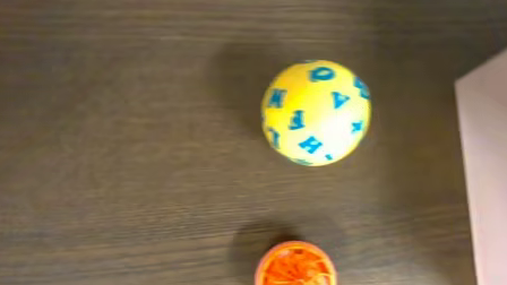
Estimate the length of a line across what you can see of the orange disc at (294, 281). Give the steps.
Actual span: about 5.2 cm
Opposite edges: (255, 281), (335, 281)
Span in pixels = 335 - 255 = 80 px
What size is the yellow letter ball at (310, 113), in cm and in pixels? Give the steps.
Actual span: about 6.3 cm
Opposite edges: (263, 113), (369, 113)
Span in pixels = 369 - 263 = 106 px
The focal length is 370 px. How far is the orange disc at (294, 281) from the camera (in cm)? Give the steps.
Distance = focal length * actual span / span in pixels = 370 * 5.2 / 80 = 24.1 cm
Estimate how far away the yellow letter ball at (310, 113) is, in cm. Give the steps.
Distance = focal length * actual span / span in pixels = 370 * 6.3 / 106 = 22.0 cm
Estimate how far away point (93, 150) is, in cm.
25.5
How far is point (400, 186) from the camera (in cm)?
27.2
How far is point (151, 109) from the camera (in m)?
0.261
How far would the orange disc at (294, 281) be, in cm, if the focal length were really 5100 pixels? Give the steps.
Distance = focal length * actual span / span in pixels = 5100 * 5.2 / 80 = 331.5 cm
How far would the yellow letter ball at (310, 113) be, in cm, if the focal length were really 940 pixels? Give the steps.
Distance = focal length * actual span / span in pixels = 940 * 6.3 / 106 = 55.9 cm
